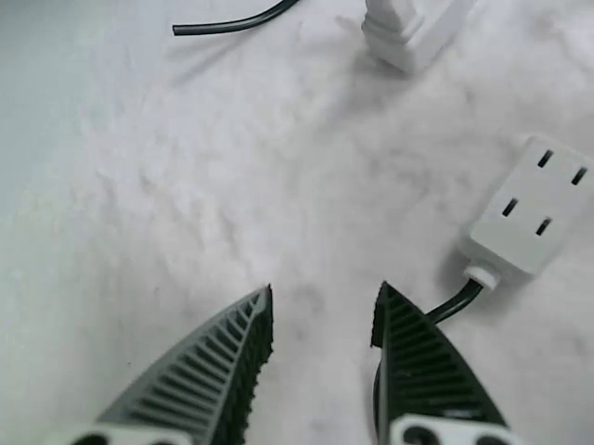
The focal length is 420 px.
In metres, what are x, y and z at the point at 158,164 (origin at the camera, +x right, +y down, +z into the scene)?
(-0.069, -0.029, 0.207)

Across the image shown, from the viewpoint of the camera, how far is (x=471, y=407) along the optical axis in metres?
0.081

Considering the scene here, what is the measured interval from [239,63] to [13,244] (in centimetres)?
14.8

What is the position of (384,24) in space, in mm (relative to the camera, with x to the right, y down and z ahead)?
(34, -78, 166)

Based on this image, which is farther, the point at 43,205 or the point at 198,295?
the point at 43,205

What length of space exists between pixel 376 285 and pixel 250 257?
0.180ft

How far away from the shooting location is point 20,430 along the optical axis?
185mm

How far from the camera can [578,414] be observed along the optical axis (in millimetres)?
136

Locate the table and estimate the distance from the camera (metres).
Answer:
(186, 186), 0.199 metres

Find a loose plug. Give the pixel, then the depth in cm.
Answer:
[413, 28], 16.2 cm

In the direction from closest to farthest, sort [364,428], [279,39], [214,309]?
[364,428] → [214,309] → [279,39]

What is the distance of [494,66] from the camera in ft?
0.580

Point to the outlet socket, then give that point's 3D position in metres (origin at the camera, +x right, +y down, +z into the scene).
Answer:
(533, 209), at (0.077, -0.005, 0.139)

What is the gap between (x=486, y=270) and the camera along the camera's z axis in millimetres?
143

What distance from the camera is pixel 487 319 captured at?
0.151 metres

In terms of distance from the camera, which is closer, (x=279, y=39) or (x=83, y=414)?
(x=83, y=414)

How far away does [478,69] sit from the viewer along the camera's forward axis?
17.8 centimetres

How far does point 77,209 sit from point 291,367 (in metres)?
0.134

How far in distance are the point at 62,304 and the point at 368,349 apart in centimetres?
14.3

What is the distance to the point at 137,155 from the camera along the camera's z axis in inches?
8.32
